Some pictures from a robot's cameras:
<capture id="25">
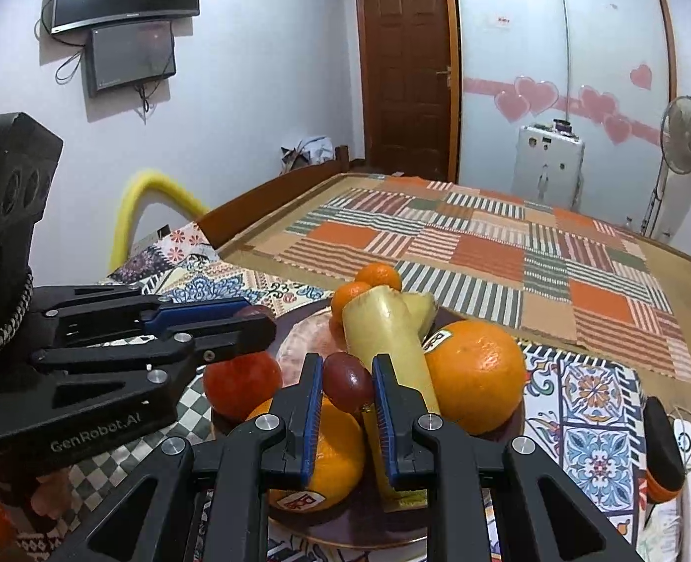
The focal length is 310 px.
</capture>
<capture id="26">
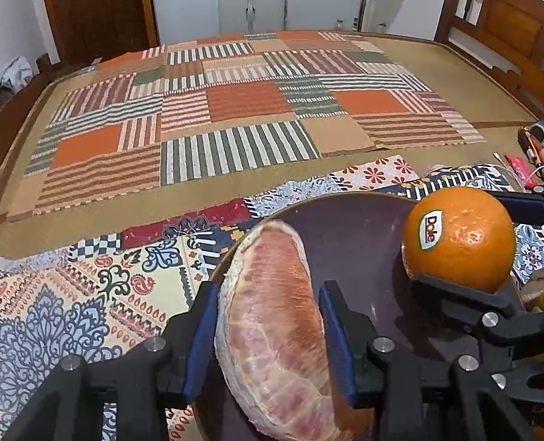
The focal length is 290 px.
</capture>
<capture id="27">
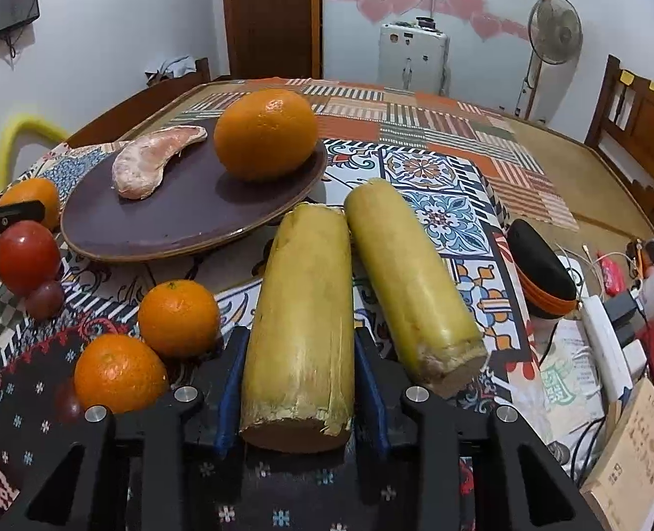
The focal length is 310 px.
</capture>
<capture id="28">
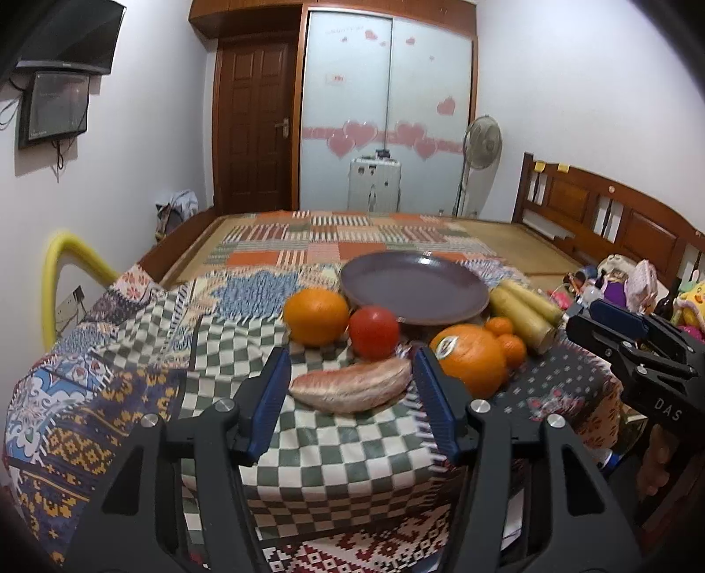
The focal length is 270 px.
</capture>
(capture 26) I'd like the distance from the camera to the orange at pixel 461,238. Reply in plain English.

The estimated depth of the orange at pixel 461,238 from the camera is 0.115 m.

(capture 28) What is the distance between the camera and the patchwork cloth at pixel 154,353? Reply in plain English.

The z-distance from the camera to the patchwork cloth at pixel 154,353 is 0.248 m.

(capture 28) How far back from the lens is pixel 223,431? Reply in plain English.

Pixel 223,431 sits 0.062 m from the camera.

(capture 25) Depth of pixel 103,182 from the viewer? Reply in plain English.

Relative to the camera, pixel 103,182 sits at a depth of 0.887 m.

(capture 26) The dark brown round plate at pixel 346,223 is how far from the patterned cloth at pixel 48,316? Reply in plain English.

The Euclidean distance from the patterned cloth at pixel 48,316 to the dark brown round plate at pixel 346,223 measures 0.211 m.

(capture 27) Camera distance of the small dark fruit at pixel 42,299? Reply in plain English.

The distance between the lens and the small dark fruit at pixel 42,299 is 0.114 m.

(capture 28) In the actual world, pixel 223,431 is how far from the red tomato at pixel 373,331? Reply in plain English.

The estimated distance from the red tomato at pixel 373,331 to pixel 223,431 is 0.171 m.

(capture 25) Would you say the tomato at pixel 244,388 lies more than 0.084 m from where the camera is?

yes

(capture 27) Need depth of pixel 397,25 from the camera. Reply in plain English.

Relative to the camera, pixel 397,25 sits at a depth of 1.235 m.

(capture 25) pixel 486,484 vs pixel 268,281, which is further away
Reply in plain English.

Of the two, pixel 486,484 and pixel 268,281, the farther is pixel 268,281.

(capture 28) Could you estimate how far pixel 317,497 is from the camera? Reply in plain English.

Pixel 317,497 has a depth from the camera of 0.134 m.

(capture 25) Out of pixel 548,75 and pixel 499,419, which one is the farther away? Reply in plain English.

Out of pixel 548,75 and pixel 499,419, the one further from the camera is pixel 548,75.

